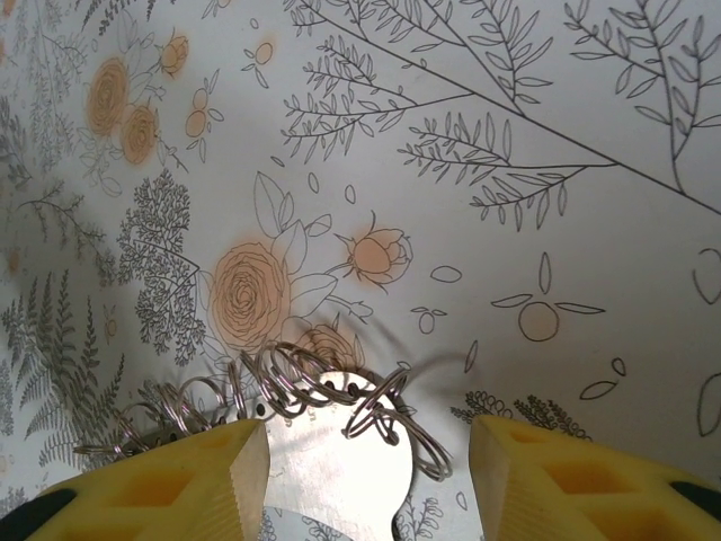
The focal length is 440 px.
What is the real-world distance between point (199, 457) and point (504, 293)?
7.5cm

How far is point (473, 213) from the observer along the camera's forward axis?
11.3cm

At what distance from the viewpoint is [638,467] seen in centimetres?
6.7

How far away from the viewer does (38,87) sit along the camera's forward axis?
269 millimetres

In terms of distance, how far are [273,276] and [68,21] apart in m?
0.227

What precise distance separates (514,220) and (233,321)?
4.06 inches

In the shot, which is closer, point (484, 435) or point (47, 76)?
point (484, 435)

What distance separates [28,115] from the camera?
10.83 inches

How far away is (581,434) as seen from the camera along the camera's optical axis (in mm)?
96

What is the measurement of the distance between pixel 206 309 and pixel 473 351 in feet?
0.342

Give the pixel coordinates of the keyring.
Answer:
(339, 462)

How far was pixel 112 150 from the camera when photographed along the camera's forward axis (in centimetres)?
21.5

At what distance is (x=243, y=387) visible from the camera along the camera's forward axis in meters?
0.154

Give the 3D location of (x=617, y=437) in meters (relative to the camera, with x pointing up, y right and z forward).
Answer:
(-0.036, 0.054, 0.092)

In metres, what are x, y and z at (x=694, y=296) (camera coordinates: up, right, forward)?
(-0.005, 0.066, 0.087)

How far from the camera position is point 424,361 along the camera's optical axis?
118mm

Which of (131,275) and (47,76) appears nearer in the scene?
(131,275)

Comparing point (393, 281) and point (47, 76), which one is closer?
point (393, 281)
